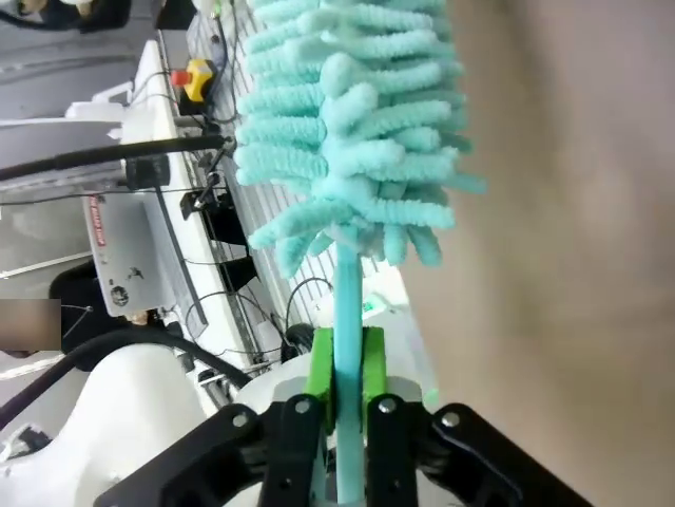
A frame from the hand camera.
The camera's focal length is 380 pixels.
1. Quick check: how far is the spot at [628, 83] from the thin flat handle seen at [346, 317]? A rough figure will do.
about 202mm
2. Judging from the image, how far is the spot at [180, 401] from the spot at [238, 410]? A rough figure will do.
about 263mm
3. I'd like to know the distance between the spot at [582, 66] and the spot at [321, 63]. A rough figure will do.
about 176mm
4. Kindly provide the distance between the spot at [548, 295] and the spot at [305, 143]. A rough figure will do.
about 197mm
